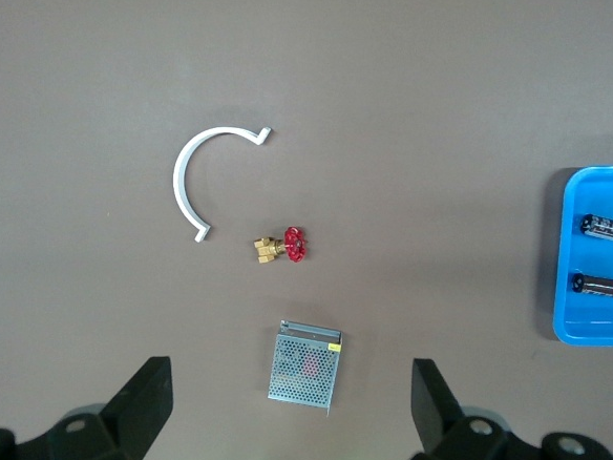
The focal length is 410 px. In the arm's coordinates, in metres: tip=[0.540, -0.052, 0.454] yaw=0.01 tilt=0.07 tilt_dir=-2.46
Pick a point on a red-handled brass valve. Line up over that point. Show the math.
Red-handled brass valve: pixel (294, 244)
Going straight down, the gripper lands at: (327, 228)
Error right in the picture ≈ -0.046 m
Error up in the picture ≈ -0.018 m
Picture right, in the arm's axes = (cos(yaw), sin(yaw)) = (cos(0.01), sin(0.01)) = (1.000, 0.010)
Picture up, in the arm's axes = (-sin(yaw), cos(yaw)) = (-0.010, 1.000)
Move = error right × picture right + error up × picture up = -0.046 × (1.000, 0.010) + (-0.018) × (-0.010, 1.000) = (-0.046, -0.018) m
Target = tip + move = (0.540, -0.052) + (-0.046, -0.018) = (0.494, -0.070) m
Distance to move = √((-0.046)² + (-0.018)²) = 0.049 m
Lined up to begin with (within 0.02 m)? 0.049 ≥ 0.02, so no
